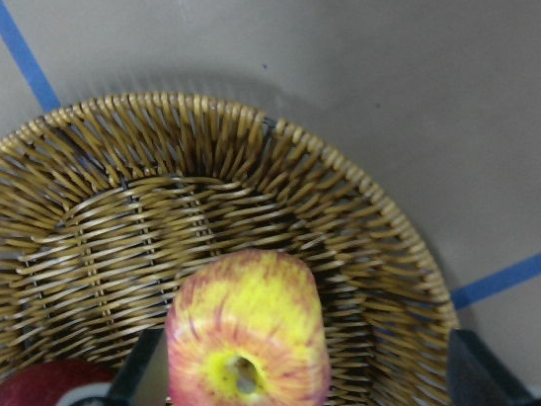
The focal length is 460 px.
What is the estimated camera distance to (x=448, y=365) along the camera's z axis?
0.147 metres

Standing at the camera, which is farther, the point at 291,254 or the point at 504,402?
the point at 291,254

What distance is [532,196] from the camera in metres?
0.214

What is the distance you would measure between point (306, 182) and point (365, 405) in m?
0.115

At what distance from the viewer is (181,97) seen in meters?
0.174

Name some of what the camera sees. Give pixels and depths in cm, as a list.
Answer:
- apple (248, 351): 16.1 cm

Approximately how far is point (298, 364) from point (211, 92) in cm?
12.6

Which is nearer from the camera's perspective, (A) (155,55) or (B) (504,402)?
(B) (504,402)

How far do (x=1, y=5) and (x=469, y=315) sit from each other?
270 mm

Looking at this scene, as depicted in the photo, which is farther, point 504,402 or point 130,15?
point 130,15

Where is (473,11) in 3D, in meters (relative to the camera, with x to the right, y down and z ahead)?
(0.090, -0.085, 0.202)

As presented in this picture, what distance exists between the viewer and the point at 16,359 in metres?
0.232

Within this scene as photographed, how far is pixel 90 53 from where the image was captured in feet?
0.704

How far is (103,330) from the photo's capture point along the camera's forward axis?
22.9 cm

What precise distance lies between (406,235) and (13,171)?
16.5cm

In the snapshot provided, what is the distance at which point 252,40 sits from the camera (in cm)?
20.9

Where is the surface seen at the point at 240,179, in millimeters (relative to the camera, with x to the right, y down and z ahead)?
(-14, -11, 212)

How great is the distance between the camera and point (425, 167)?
0.705ft
